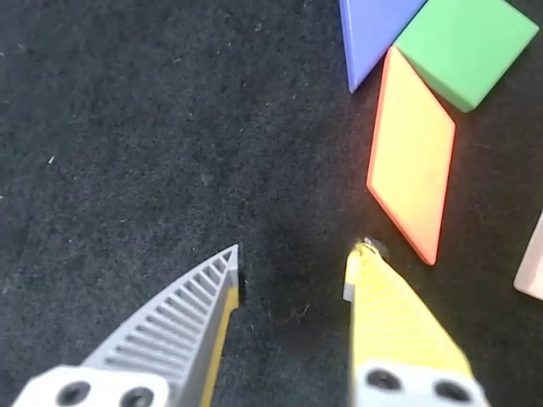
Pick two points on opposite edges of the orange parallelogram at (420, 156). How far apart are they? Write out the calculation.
Physical span ≈ 2.6 cm
Edges: (372, 149), (450, 161)
Span in pixels = √((450 - 372)² + (161 - 149)²) = 79 px
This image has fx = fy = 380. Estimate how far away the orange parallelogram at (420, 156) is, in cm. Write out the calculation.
Depth = focal length × physical span / span in pixels = 380 × 2.6 / 79 = 12.5 cm
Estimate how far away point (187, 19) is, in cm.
14.1
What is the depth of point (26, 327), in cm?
14.4
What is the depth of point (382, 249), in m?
0.14
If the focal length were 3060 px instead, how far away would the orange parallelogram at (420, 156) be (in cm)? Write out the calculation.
Depth = focal length × physical span / span in pixels = 3060 × 2.6 / 79 = 100.7 cm
